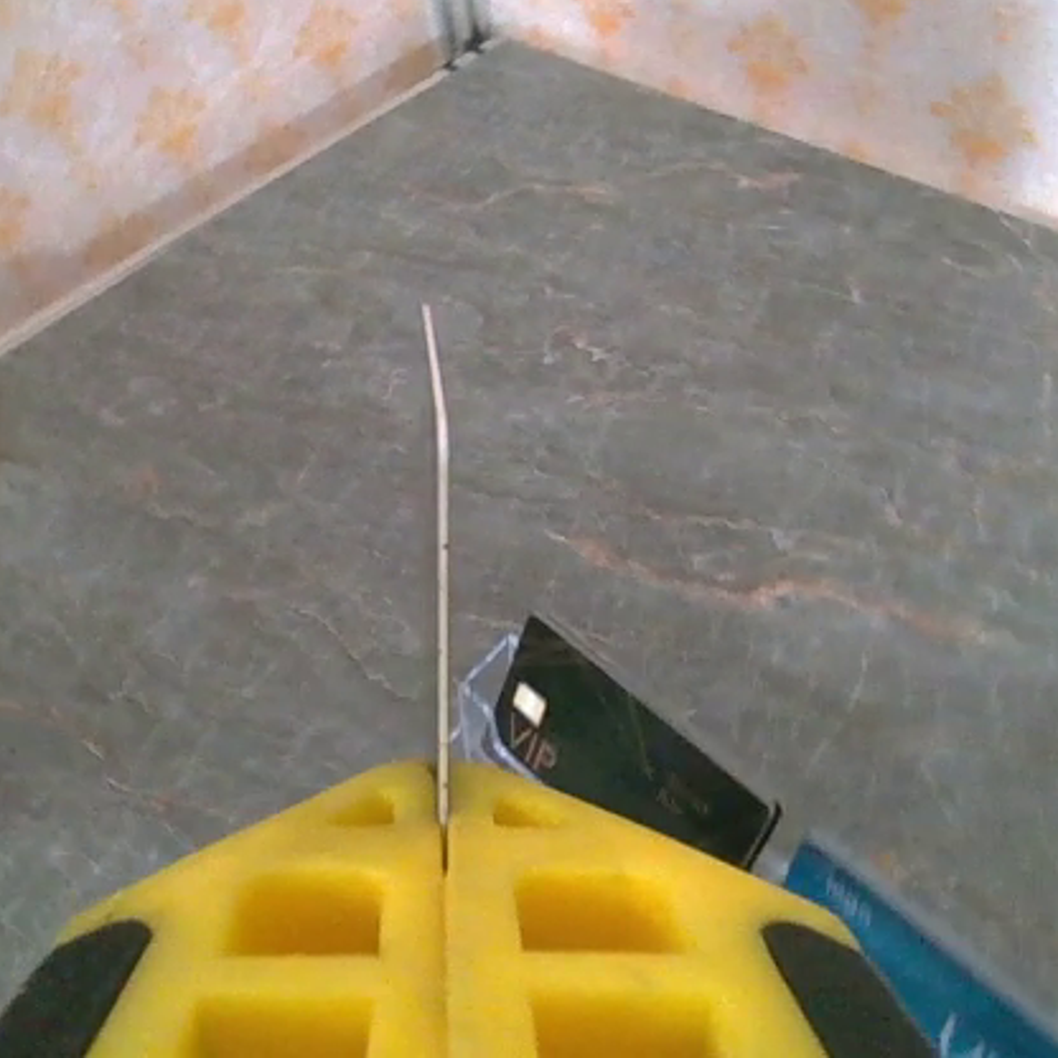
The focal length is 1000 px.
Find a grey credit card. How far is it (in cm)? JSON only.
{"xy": [591, 741], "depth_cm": 28.3}
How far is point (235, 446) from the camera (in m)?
0.526
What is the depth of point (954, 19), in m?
0.513
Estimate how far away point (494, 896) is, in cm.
6.7
